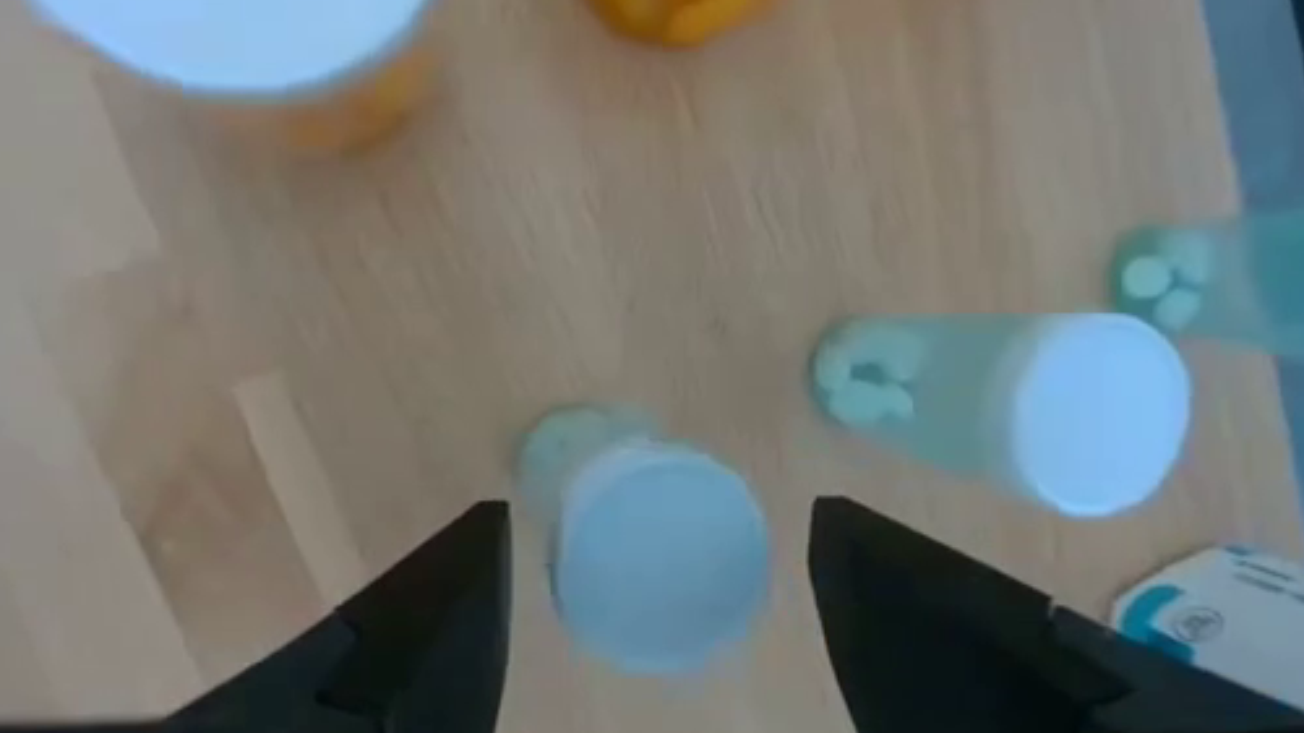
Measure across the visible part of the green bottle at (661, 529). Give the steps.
Actual size ≈ 2.6 cm
Edge pixels: (547, 566), (756, 500)
Apparent size = √((756 − 547)² + (566 − 500)²) = 219 px
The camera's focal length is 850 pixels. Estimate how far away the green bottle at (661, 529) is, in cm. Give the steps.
Depth = focal length × actual size / apparent size = 850 × 2.6 / 219 = 10.1 cm
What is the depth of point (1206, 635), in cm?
16.4
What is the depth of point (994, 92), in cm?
16.8
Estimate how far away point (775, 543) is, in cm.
17.2
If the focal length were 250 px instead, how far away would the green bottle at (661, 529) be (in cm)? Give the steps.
Depth = focal length × actual size / apparent size = 250 × 2.6 / 219 = 3.0 cm
